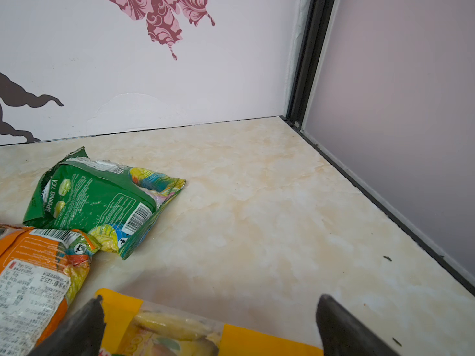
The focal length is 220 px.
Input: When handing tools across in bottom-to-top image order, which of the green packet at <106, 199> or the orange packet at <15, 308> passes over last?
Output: The green packet
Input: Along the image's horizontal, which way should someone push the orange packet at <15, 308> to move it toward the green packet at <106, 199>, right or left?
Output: Right
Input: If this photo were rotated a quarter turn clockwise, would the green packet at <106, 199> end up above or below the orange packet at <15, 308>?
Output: Below
